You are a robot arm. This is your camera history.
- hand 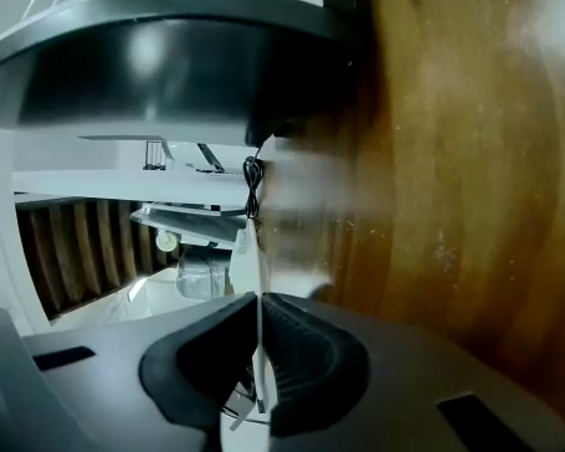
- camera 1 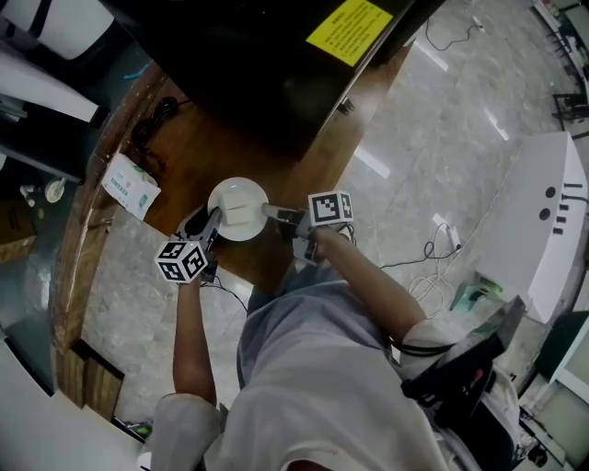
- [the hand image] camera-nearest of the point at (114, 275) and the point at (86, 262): point at (86, 262)
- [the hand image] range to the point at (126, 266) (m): 2.9
